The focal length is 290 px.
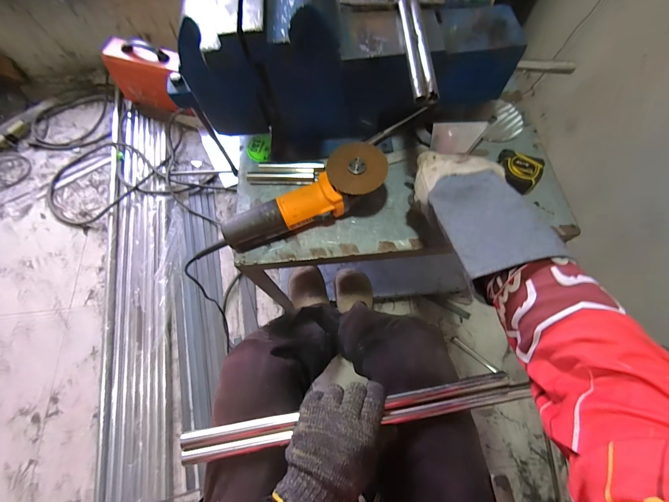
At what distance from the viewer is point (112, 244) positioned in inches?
43.24

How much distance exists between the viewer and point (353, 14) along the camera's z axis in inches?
17.44

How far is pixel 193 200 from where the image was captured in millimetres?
1161

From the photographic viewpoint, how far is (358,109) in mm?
508

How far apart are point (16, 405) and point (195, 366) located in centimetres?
56.4

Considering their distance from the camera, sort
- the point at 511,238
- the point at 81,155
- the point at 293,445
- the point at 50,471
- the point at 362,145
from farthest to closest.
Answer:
the point at 81,155 → the point at 50,471 → the point at 362,145 → the point at 293,445 → the point at 511,238

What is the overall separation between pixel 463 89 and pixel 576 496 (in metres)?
0.56

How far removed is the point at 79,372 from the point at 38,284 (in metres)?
0.39

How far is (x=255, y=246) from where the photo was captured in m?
0.51

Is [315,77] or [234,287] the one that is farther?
[234,287]

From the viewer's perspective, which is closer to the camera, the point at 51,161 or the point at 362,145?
the point at 362,145

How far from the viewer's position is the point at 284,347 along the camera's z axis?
465 mm

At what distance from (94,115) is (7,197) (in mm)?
484

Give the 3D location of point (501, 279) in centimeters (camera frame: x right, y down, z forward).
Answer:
(17.6, 3.0, 30.4)

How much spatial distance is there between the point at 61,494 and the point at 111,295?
575 millimetres

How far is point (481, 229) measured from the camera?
1.049 feet

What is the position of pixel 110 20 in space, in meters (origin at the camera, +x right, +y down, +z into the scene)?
(-0.921, -0.950, 1.183)

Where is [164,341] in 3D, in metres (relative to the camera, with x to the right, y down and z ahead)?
(-0.570, 0.305, 0.967)

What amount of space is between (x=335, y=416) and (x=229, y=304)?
77.4 centimetres

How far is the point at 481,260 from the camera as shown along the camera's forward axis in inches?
11.65

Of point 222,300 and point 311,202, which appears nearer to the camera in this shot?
point 311,202

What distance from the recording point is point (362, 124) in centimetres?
53.7

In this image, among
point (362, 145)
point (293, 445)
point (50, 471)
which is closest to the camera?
point (293, 445)
